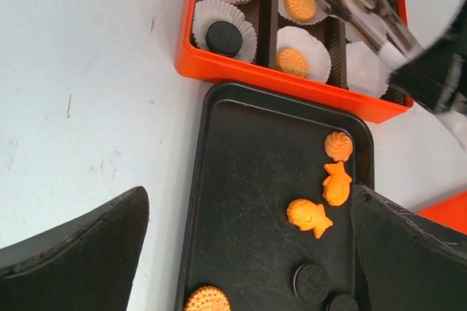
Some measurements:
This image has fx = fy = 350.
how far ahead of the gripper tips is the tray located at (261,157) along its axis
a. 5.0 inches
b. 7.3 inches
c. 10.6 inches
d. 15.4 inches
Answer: b
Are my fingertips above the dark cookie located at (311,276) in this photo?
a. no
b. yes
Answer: b
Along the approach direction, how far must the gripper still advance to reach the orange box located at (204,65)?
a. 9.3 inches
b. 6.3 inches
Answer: a
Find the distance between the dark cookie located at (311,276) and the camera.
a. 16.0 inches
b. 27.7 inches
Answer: a
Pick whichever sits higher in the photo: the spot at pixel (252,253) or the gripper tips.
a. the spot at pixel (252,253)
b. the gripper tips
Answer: b
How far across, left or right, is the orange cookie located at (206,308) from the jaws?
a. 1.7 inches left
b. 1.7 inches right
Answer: a
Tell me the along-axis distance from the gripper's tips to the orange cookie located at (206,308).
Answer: 0.8 inches
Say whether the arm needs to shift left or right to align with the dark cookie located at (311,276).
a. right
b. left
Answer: a
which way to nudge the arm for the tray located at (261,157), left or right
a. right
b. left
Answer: a
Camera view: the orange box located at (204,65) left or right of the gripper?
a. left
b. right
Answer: a
